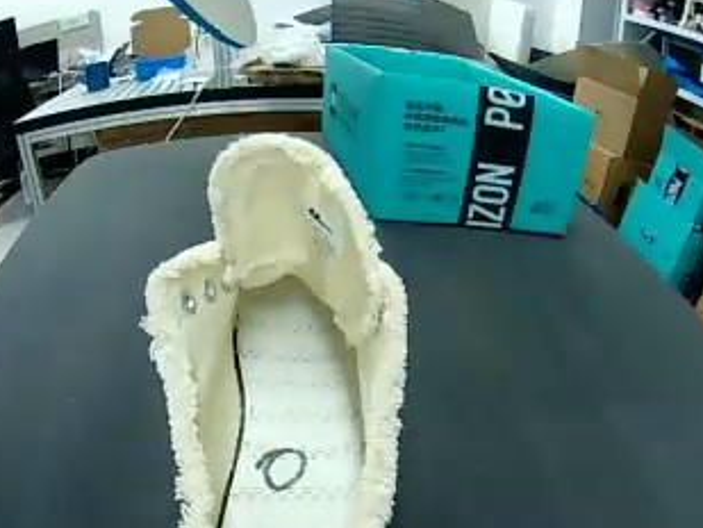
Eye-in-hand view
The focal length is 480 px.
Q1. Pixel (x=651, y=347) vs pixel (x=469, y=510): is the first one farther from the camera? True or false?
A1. true

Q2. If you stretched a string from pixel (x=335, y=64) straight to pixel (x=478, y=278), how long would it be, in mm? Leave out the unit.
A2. 360

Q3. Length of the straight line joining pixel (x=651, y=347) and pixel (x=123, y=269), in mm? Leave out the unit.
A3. 447

